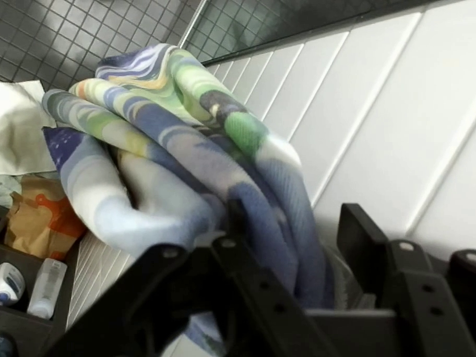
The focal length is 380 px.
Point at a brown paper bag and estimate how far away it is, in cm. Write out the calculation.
Pixel: (43, 216)
Opposite edges: (38, 257), (56, 179)
Span in the image = √((56 - 38)² + (257 - 179)²) = 80 px
Real span ≈ 22.2 cm
Depth = focal length × real span / span in the image = 380 × 22.2 / 80 = 105.5 cm
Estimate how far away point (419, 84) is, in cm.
21.4
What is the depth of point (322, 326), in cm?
9.1
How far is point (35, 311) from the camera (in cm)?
80.2
